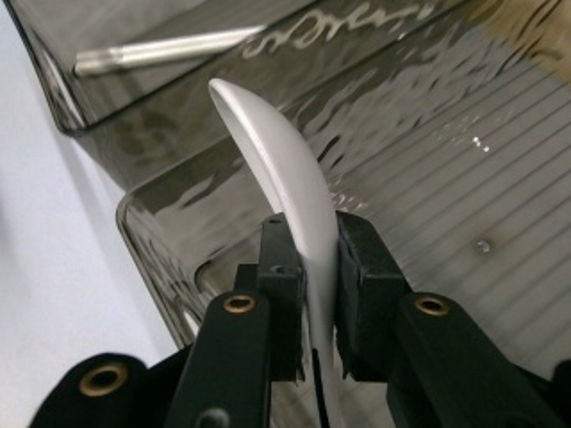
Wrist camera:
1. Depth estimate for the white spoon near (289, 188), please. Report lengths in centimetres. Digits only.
8.7
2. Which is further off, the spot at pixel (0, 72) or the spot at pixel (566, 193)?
spot at pixel (0, 72)
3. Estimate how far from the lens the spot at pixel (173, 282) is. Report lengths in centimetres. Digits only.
19.4
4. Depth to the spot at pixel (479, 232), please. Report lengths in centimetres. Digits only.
19.4
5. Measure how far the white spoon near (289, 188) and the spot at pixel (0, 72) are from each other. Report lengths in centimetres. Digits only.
32.1
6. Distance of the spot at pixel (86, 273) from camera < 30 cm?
Yes
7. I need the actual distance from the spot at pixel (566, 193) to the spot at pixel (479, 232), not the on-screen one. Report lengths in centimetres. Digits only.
4.9
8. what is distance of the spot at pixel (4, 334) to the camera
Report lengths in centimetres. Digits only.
19.8
